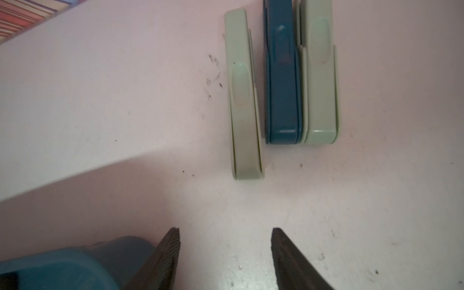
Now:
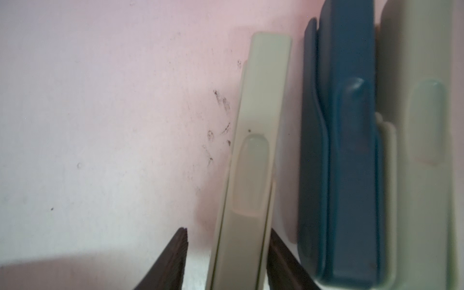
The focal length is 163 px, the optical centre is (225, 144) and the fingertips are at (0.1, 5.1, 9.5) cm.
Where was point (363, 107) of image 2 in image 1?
[286, 39]
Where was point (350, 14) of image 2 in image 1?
out of view
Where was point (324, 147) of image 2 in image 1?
[267, 64]
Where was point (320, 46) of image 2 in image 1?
[267, 15]
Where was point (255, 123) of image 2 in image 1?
[237, 58]
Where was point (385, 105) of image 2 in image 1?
[302, 40]
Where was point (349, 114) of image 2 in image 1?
[279, 44]
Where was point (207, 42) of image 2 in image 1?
[202, 26]
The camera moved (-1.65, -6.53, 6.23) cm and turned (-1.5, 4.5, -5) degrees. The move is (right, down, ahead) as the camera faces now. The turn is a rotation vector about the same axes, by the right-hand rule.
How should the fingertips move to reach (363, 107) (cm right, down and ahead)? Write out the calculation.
Match in image 1: (286, 39)
Lens distortion: small
Corrected for the turn = (286, 39) rotated by (1.5, -4.5, 5) degrees = (282, 41)
Parallax in x = 282 - 363 = -81 px
Pixels from centre = 282 - 225 = 57 px
Depth = (focal length · move right - pixels from centre · move ahead) / parallax = (163 · (-1.65) - 57 · 6.23) / (-81) = (-268.95 - 355.11) / (-81) = -624.06 / (-81) = 7.7 cm
Right of the camera ≈ 6.6 cm
Down from the camera ≈ -1.6 cm
From the fingertips = (right, down, depth) - fingertips = (6.6, -1.6, 7.7) - (0.1, 5.1, 9.5) = (6.5, -6.7, -1.8) cm
Between the fingers? no
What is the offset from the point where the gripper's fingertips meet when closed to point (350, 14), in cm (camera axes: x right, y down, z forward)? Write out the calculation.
Match in image 1: out of view, so can't triangulate
Depth ≈ 8.2 cm
Right of the camera ≈ 6.4 cm
Down from the camera ≈ -6.1 cm
From the fingertips = (right, down, depth) - fingertips = (6.4, -6.1, 8.2) - (0.1, 5.1, 9.5) = (6.3, -11.2, -1.3) cm
Between the fingers? no
